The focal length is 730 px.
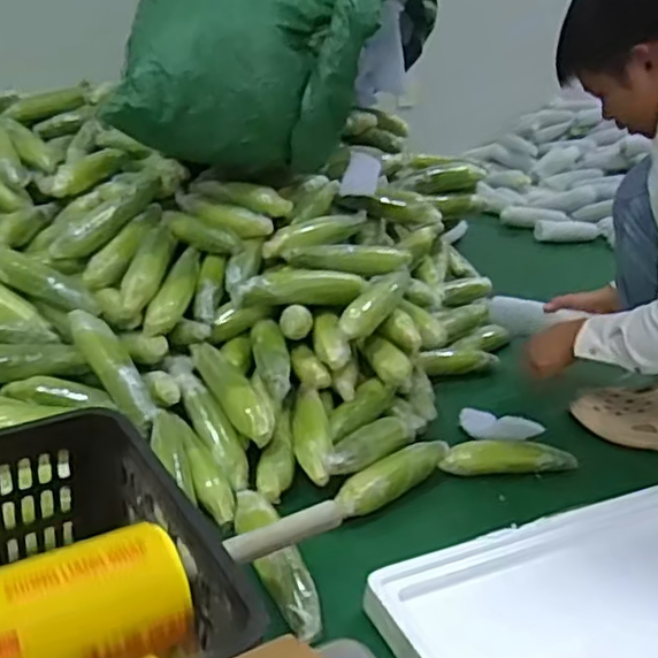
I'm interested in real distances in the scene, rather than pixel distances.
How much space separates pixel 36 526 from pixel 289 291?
594 mm

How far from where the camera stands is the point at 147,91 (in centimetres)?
115.5

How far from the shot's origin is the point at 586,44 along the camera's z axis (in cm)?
116.2

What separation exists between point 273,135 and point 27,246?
477 mm

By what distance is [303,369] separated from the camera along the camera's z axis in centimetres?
118.1

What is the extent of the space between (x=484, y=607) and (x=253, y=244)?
694 mm

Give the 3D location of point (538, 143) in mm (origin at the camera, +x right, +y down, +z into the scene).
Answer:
(727, -646, 2581)

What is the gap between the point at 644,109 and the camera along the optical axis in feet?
3.67

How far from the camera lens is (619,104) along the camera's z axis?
116.7cm

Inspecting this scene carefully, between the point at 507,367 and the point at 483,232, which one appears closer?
the point at 507,367

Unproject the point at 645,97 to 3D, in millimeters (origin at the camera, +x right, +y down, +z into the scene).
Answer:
(465, -342, 1103)

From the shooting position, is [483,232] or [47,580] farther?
[483,232]

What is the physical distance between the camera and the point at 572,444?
125.7cm

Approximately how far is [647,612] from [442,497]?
31.3 cm

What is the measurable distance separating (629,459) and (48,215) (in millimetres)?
1107

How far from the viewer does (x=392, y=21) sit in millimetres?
1370

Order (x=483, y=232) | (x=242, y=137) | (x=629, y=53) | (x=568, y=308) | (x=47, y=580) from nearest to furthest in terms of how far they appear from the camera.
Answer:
(x=47, y=580), (x=629, y=53), (x=242, y=137), (x=568, y=308), (x=483, y=232)

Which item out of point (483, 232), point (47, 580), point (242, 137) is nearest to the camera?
point (47, 580)

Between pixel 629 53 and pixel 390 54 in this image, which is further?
pixel 390 54

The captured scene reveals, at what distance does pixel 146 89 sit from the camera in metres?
1.15

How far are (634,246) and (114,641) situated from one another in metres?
0.93

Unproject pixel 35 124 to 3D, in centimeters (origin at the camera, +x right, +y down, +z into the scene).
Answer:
(-66.8, -46.4, 161.6)

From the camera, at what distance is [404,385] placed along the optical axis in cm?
122.7
